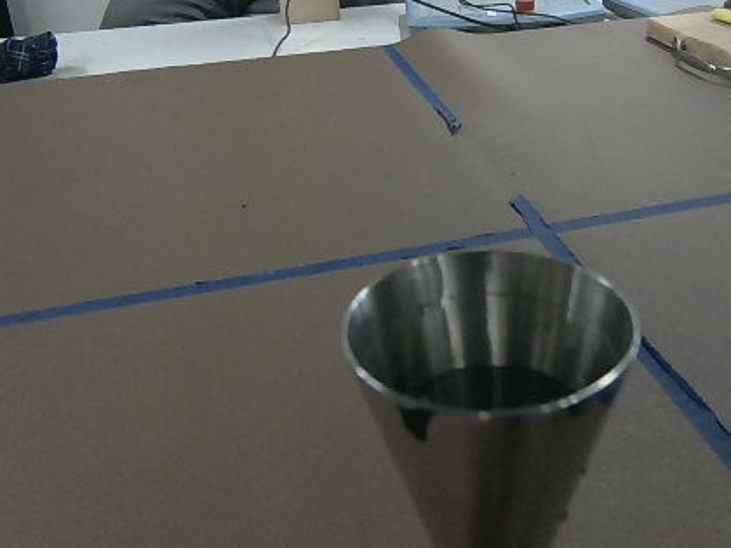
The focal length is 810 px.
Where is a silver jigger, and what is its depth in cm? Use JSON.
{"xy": [488, 355], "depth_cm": 15.0}
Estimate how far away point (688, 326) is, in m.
0.33
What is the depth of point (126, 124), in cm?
58.8
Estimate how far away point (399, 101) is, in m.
0.61
